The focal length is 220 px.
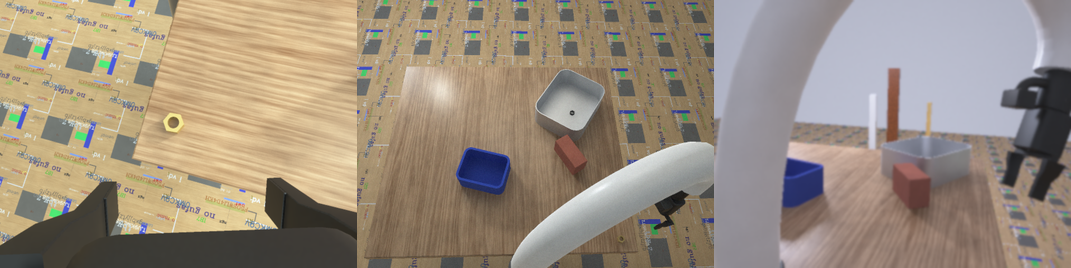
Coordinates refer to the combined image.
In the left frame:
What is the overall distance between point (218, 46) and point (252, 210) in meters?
0.77

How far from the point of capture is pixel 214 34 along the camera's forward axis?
9.83 inches

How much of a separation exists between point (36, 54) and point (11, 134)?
39.9cm

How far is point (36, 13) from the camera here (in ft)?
3.68

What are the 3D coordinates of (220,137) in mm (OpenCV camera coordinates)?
(45, 4, 232)

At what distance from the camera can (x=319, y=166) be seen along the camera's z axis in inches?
8.48

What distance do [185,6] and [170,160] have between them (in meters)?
0.18

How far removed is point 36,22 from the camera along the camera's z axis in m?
1.11

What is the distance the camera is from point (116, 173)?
95.2cm

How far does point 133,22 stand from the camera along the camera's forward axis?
1044mm

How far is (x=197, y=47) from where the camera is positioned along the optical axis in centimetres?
25.0

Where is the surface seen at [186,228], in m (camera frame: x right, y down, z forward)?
(0.036, 0.378, 0.882)

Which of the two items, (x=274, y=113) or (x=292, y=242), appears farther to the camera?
(x=274, y=113)

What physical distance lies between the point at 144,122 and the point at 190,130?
0.05m

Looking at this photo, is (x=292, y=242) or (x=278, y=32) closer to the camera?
(x=292, y=242)

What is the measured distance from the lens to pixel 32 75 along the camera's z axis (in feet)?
3.52

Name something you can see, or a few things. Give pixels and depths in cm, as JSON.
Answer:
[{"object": "nut", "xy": [170, 119], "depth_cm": 23.6}]
